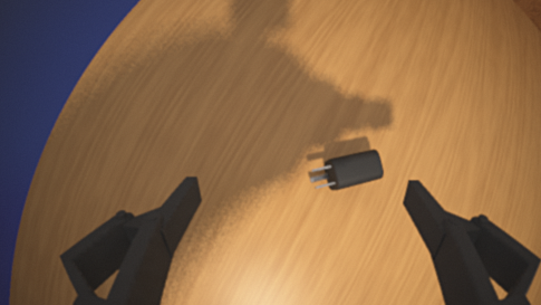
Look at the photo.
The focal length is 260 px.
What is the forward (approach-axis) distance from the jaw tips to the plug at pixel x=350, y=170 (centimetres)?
About 6.5 centimetres.
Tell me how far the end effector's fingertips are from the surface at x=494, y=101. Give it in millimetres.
About 309 millimetres.
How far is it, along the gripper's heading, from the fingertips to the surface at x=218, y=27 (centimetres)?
About 14.8 centimetres.
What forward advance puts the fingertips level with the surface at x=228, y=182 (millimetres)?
About 70 millimetres.
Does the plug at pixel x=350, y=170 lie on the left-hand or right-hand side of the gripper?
Right.
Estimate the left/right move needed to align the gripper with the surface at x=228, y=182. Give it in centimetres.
Left: 5.8 centimetres.
